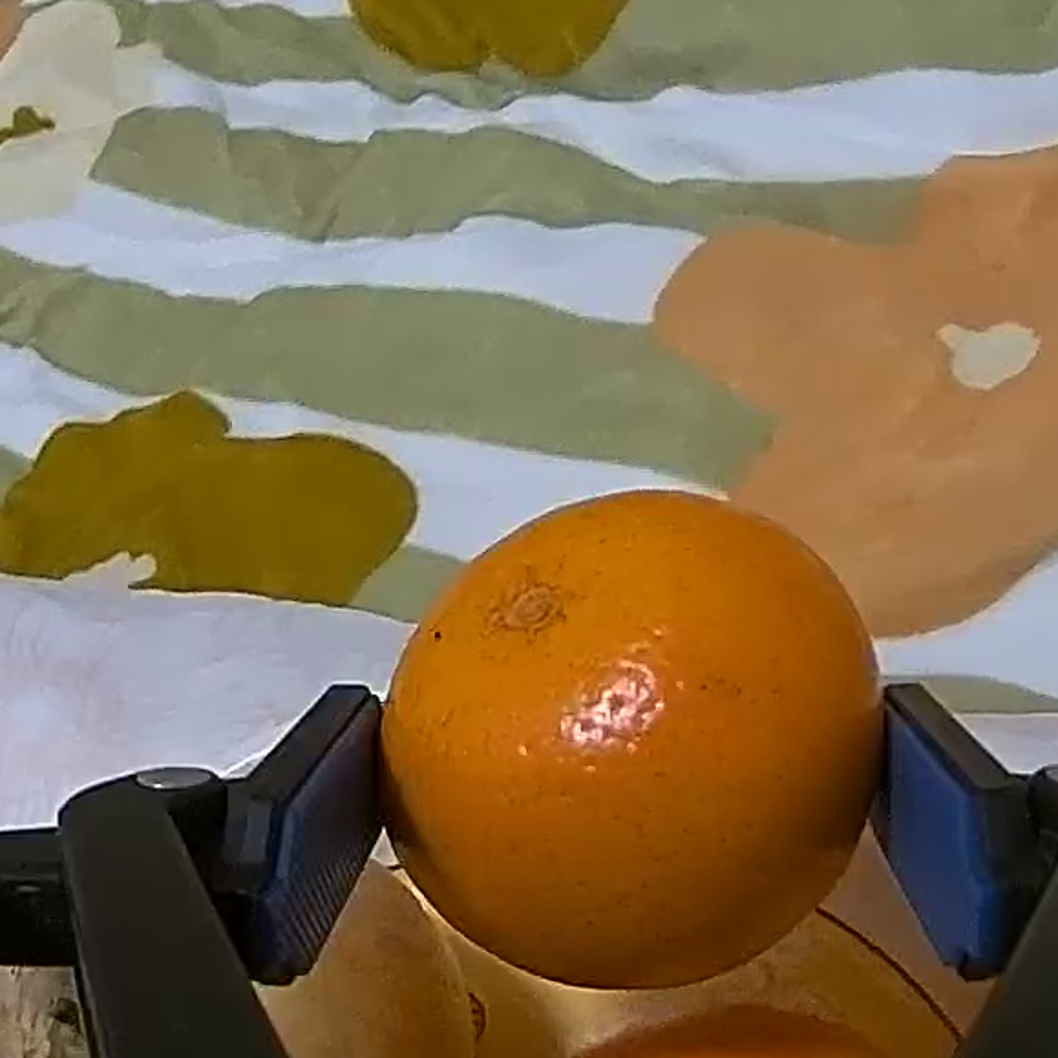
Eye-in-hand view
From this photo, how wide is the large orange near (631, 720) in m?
Approximately 0.049 meters.

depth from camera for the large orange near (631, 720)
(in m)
Close to 0.122 meters.

